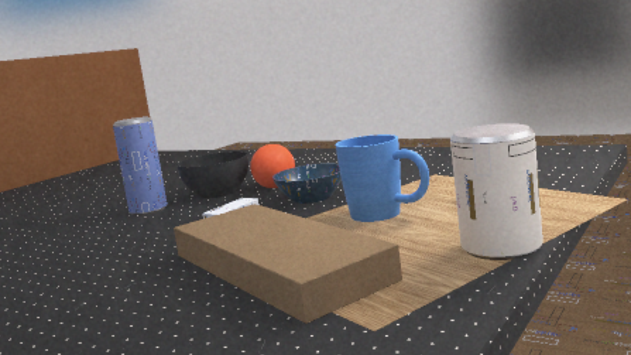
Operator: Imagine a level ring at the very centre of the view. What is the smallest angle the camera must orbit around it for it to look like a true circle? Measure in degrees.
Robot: around 78 degrees
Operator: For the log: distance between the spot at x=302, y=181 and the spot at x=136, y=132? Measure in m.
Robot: around 0.25 m
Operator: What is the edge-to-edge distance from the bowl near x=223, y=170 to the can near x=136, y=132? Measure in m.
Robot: around 0.03 m
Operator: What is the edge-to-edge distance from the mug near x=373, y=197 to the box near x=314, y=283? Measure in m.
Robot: around 0.08 m
